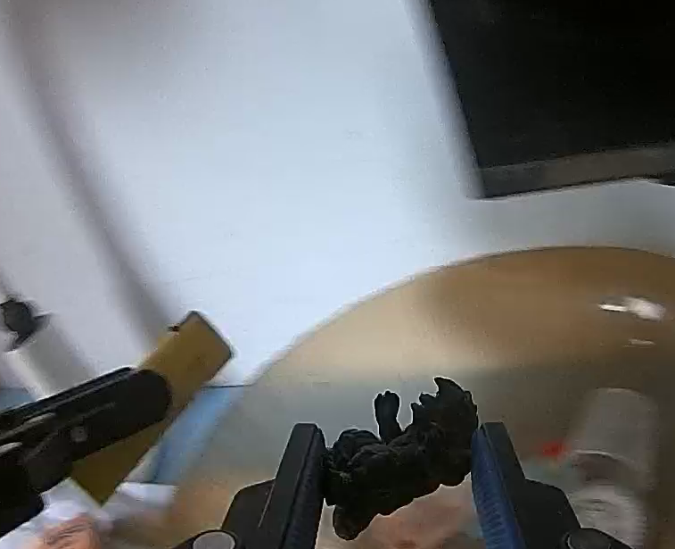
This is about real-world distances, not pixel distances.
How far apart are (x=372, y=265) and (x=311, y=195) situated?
2.19 inches

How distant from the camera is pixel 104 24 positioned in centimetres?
29.1

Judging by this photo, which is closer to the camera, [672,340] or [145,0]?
[672,340]

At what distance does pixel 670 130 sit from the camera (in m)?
0.13

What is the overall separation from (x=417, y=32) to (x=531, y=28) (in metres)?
0.12

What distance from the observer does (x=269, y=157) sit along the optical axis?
12.14 inches

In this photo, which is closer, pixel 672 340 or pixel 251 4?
pixel 672 340

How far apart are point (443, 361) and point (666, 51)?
22.9 centimetres

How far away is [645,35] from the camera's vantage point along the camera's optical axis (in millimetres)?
121

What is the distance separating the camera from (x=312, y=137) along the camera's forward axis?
0.29m

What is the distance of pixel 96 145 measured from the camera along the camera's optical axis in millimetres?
343

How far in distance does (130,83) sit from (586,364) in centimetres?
31.7

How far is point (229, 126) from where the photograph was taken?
305 mm

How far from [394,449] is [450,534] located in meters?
0.14

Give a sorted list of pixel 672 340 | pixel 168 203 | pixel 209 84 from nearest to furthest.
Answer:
pixel 672 340
pixel 209 84
pixel 168 203

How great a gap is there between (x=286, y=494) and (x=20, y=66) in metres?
0.37

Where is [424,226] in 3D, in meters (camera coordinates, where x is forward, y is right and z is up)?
(0.302, 0.048, 0.027)

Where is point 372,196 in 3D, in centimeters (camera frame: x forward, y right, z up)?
(30.2, 1.9, 4.3)

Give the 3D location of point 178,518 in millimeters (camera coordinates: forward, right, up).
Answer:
(221, -73, -107)

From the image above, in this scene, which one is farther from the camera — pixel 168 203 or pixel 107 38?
pixel 168 203

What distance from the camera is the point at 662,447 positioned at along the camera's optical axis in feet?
0.70

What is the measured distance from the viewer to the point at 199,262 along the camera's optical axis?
37.1cm

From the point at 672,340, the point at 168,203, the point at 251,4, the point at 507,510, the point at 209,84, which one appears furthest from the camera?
the point at 168,203
